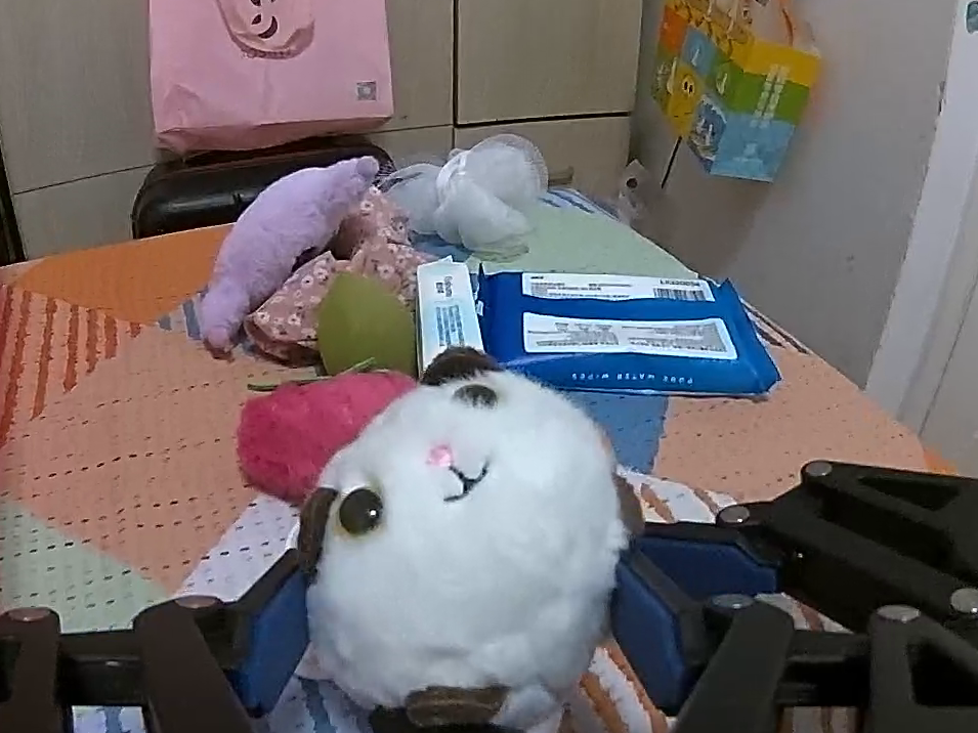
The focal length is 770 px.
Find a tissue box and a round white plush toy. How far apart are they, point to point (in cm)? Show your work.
Tissue box: at (442, 314), depth ≈ 28.1 cm
Round white plush toy: at (465, 534), depth ≈ 13.1 cm
Gap in the image plane ≈ 5.3 cm
Depth gap = 28.1 − 13.1 = 15.0 cm
Straight-line distance = √(gap in the image plane² + depth gap²) = √(5.3² + 15.0²) = 15.9 cm
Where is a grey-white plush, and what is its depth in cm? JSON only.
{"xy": [480, 191], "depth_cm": 40.3}
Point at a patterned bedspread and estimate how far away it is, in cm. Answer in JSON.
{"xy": [110, 412], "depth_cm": 29.1}
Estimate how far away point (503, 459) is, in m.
0.14
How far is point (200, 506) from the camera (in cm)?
25.0
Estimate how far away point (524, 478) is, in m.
0.13
